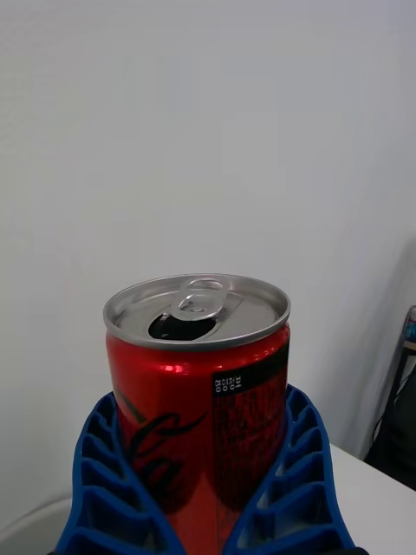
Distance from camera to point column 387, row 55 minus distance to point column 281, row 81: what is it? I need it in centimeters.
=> 16.4 cm
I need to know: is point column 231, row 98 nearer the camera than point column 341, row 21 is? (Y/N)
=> Y
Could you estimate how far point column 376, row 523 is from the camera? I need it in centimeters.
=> 48.3 cm
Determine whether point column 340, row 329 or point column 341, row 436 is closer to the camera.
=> point column 340, row 329
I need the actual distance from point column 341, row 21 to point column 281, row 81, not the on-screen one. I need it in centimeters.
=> 12.4 cm
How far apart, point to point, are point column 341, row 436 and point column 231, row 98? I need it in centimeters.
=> 92.5 cm
